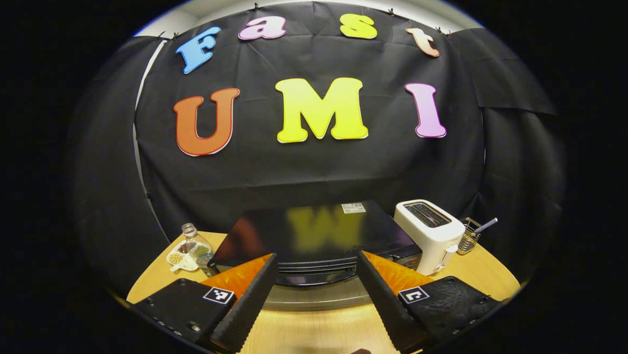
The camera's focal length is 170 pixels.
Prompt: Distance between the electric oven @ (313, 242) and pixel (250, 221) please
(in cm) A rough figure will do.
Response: About 14cm.

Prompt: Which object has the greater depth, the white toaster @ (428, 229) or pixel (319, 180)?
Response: Pixel (319, 180).

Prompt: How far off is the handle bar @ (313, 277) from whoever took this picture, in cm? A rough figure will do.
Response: About 17cm.

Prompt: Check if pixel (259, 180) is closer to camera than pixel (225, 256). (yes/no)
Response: No.

